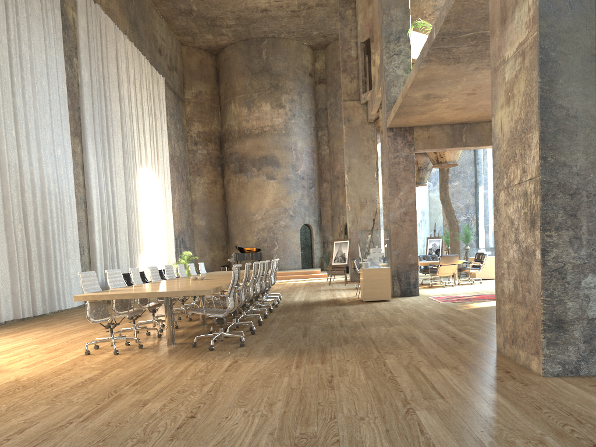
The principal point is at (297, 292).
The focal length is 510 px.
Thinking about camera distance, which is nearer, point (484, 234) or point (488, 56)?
point (488, 56)

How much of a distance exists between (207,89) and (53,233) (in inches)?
655

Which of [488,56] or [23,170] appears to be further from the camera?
[23,170]

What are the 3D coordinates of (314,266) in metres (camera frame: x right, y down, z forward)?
(0.83, -1.33, 26.38)

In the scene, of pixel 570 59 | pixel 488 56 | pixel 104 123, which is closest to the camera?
pixel 570 59

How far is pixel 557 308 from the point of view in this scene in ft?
13.6

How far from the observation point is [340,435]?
3.11 metres

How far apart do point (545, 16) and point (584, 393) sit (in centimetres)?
290

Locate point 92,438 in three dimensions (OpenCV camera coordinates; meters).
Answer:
(-1.31, 0.93, 3.27)

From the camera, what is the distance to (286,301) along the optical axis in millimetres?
12268

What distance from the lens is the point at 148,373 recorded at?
5074 mm

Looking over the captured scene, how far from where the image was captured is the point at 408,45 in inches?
450

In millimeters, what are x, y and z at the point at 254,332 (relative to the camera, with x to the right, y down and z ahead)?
(-625, 560, 7272)

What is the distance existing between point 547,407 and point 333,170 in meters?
24.0

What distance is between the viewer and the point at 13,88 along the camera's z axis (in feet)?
34.8

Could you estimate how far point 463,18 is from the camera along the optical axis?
6.20 meters

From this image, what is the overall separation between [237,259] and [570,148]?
800 inches

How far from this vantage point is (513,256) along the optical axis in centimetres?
472

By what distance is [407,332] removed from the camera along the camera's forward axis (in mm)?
6825

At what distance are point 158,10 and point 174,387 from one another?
2169cm

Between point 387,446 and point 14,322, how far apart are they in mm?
9922

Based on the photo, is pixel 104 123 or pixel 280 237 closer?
pixel 104 123

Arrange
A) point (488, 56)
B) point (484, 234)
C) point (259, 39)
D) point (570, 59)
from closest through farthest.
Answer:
1. point (570, 59)
2. point (488, 56)
3. point (259, 39)
4. point (484, 234)
